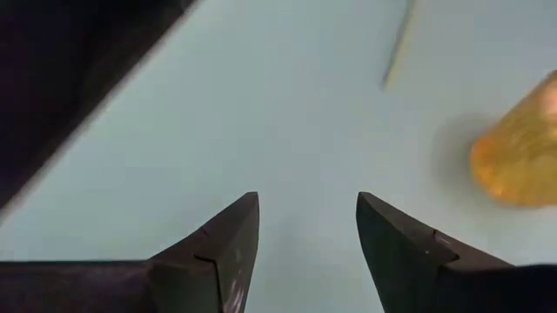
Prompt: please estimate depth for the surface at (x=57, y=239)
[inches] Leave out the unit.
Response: 8.7

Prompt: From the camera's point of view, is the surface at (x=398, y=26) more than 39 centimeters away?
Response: no

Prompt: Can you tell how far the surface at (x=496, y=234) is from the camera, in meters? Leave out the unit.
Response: 0.192

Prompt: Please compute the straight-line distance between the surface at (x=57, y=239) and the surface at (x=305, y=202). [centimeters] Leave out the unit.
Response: 19.8

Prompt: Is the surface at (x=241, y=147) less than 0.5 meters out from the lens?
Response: yes

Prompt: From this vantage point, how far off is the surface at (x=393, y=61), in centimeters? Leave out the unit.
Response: 24.6

